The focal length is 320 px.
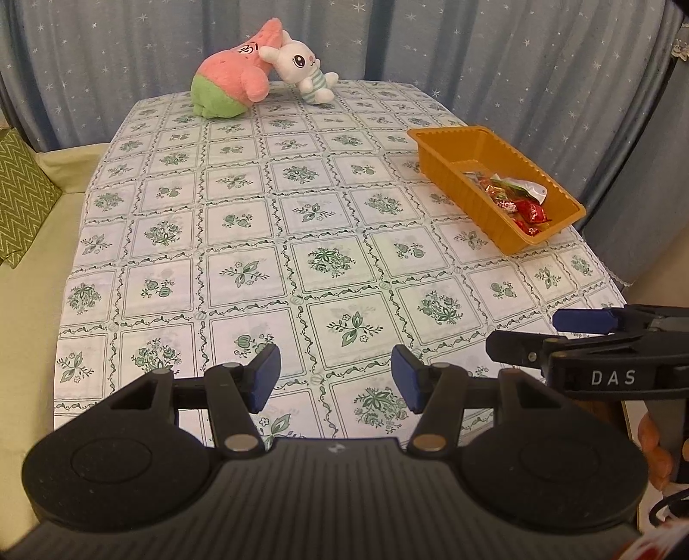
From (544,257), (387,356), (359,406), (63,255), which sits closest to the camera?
(359,406)

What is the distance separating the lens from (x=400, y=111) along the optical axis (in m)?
0.671

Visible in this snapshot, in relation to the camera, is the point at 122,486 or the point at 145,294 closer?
the point at 122,486

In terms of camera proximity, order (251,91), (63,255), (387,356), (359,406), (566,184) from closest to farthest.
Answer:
(359,406), (387,356), (251,91), (63,255), (566,184)

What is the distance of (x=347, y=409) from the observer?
0.877 feet

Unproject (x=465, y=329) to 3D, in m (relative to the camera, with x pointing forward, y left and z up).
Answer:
(0.330, -0.143, -0.062)

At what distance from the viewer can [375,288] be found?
354 mm

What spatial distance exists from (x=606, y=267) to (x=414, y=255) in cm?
124.9

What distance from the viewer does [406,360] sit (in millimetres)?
113

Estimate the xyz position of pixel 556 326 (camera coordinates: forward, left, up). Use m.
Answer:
(0.214, -0.179, -0.044)

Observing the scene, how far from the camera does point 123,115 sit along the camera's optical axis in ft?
2.772

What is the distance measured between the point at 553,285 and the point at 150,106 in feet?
2.999

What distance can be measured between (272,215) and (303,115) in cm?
31.1

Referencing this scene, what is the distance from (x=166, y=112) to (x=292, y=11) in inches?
18.34

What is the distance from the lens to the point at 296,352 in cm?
29.7

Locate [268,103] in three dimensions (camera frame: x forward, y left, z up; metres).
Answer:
(0.632, 0.150, 0.376)

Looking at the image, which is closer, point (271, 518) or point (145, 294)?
point (271, 518)

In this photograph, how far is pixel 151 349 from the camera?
10.85 inches

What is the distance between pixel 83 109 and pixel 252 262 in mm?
1119

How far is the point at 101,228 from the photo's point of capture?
1.178 ft

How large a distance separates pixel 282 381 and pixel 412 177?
0.378 metres

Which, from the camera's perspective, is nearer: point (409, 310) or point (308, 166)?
point (409, 310)

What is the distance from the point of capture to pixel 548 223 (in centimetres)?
46.8
